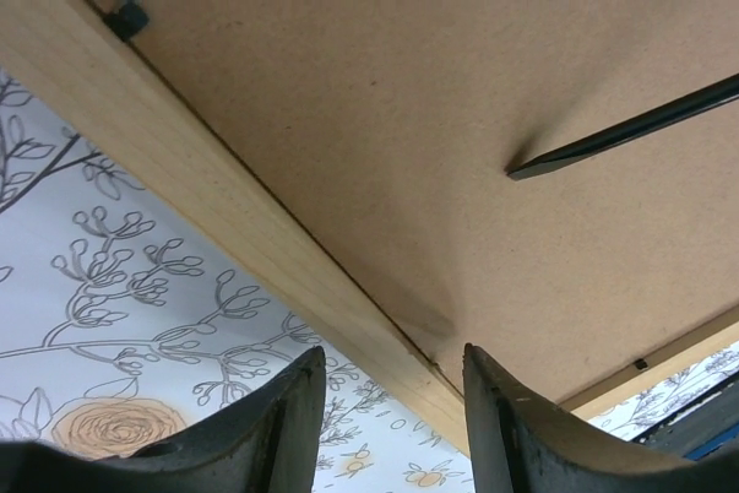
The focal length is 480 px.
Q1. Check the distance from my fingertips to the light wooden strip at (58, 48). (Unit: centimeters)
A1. about 10.8 cm

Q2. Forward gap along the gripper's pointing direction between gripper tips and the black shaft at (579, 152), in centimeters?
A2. about 1.2 cm

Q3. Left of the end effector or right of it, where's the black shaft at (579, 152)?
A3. right

